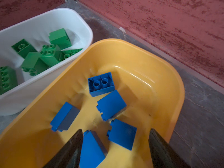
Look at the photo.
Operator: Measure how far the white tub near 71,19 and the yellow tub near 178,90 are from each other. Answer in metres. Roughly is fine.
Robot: 0.27 m
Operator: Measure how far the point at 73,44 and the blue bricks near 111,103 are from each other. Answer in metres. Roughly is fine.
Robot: 0.20 m
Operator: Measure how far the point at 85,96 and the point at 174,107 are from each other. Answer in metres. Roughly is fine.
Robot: 0.15 m
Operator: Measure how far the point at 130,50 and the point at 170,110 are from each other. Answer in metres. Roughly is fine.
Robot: 0.11 m
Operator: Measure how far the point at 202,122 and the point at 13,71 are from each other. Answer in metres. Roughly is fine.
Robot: 0.41 m
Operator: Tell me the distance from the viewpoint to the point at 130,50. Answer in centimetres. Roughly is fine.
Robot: 17 cm
